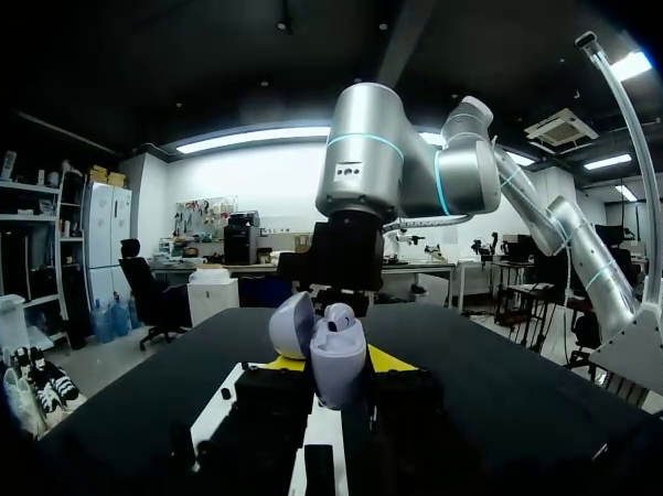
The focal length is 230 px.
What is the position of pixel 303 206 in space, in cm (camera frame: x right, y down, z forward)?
(-37.8, -56.6, 313.7)

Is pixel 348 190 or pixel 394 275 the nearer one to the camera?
pixel 348 190

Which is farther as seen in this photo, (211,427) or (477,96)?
(477,96)

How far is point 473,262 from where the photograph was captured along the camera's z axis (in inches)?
99.28

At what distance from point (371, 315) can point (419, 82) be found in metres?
3.243

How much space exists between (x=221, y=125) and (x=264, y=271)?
86.55 inches

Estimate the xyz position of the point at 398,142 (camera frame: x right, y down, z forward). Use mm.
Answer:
(77, -124, 244)

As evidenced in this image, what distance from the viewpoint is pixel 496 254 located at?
2894 mm

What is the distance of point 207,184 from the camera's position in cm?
317.4

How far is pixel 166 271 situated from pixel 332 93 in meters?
3.226

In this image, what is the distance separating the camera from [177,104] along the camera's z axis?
248.1cm

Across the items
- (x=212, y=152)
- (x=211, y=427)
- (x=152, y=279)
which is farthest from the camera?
(x=212, y=152)

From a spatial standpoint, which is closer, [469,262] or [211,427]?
[211,427]

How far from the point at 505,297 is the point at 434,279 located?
3.558 ft

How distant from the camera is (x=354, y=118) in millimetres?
240

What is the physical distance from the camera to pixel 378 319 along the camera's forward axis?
57.1cm

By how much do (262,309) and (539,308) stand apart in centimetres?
393.3

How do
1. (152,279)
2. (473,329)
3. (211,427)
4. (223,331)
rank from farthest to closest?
(152,279), (223,331), (473,329), (211,427)

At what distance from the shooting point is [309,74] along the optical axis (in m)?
2.420

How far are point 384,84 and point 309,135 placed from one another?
1185mm

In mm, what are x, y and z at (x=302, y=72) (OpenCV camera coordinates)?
(-401, -2293, 2378)

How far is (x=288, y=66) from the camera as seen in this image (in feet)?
7.437

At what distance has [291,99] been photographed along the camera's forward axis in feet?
9.016
